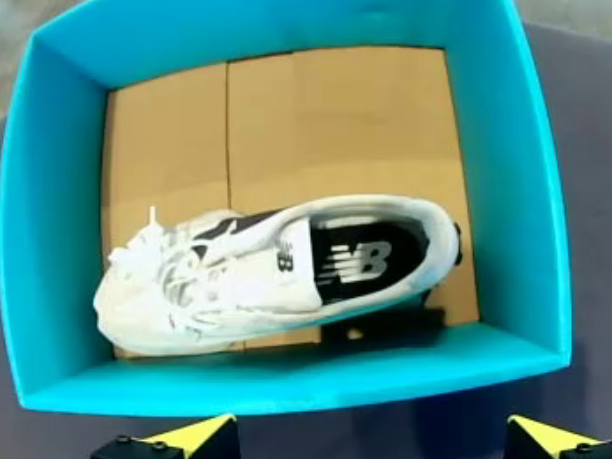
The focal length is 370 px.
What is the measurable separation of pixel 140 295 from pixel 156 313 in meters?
0.020

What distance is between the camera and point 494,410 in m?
0.287

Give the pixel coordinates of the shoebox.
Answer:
(279, 383)

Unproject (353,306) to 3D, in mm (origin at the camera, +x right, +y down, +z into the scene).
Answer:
(27, 44, 207)

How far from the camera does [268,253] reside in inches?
8.73

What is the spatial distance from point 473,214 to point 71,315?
0.363 meters

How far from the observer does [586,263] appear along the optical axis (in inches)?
11.60

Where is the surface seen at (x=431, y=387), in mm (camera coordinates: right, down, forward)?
(62, 79, 167)

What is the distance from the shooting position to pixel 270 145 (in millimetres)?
331

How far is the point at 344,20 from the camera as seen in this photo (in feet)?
0.962

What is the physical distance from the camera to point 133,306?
25.5 centimetres

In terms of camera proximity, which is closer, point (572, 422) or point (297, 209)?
point (297, 209)

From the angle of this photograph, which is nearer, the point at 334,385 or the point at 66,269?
the point at 334,385

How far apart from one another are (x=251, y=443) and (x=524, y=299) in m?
0.273

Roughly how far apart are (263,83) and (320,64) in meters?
0.056

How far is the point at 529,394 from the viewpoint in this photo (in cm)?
28.5

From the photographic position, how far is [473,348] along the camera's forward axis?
0.214 meters
